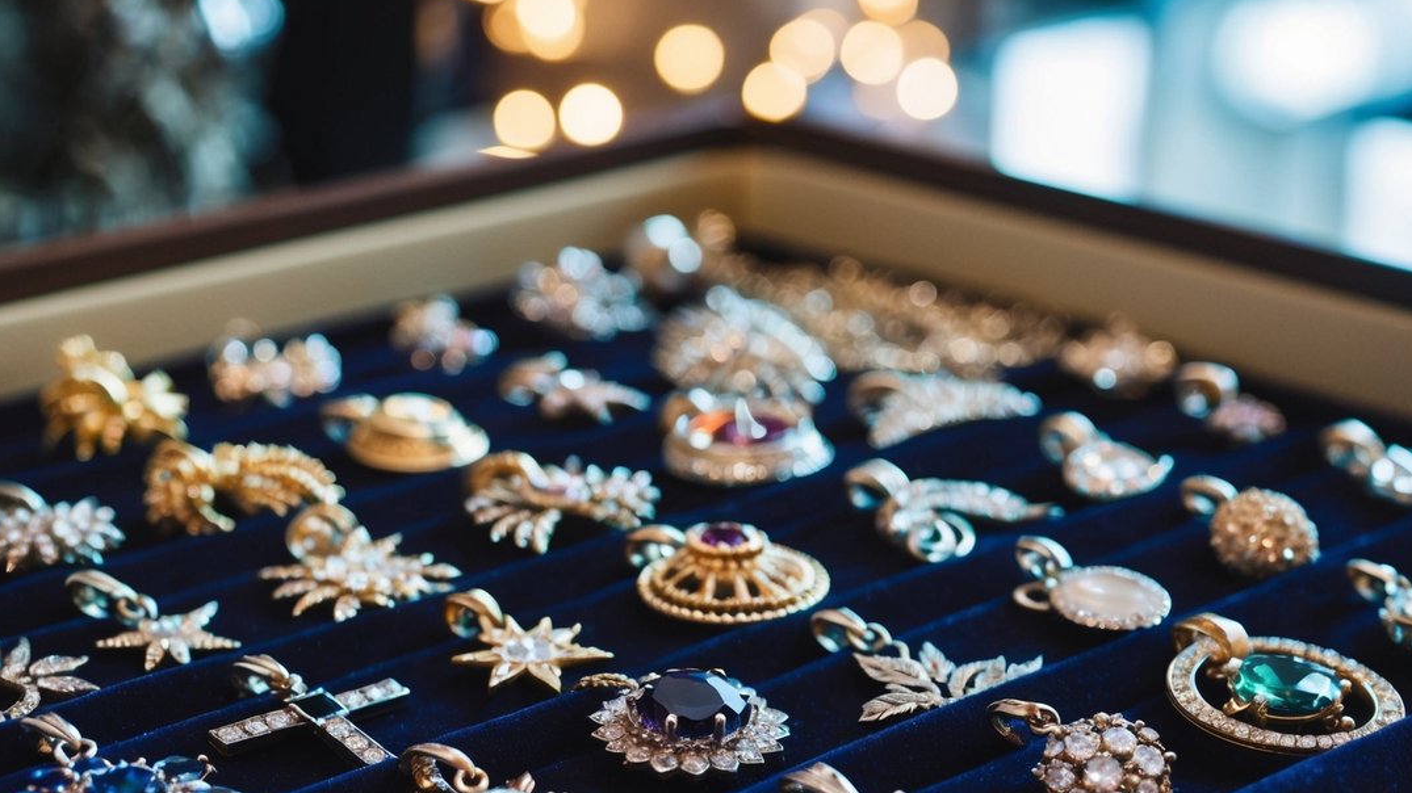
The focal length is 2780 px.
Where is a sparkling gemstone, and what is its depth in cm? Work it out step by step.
Pixel: (691, 703)
Edges: (635, 701), (746, 704)
Span in pixels = √((746 - 635)² + (704 - 701)²) = 111 px
True span ≈ 1.1 cm
Distance = focal length · true span / span in pixels = 2780 · 1.1 / 111 = 27.5 cm
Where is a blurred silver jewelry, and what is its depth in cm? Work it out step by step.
Pixel: (934, 508)
Edges: (850, 498), (1059, 516)
Span in pixels = √((1059 - 850)² + (516 - 498)²) = 210 px
True span ≈ 2.5 cm
Distance = focal length · true span / span in pixels = 2780 · 2.5 / 210 = 33.1 cm
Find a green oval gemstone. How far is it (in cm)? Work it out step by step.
Pixel: (1286, 684)
Edges: (1234, 675), (1340, 695)
Span in pixels = √((1340 - 1234)² + (695 - 675)²) = 108 px
True span ≈ 1.1 cm
Distance = focal length · true span / span in pixels = 2780 · 1.1 / 108 = 28.3 cm
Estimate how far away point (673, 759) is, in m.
0.276
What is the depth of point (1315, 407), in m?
0.365
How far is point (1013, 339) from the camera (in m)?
0.396
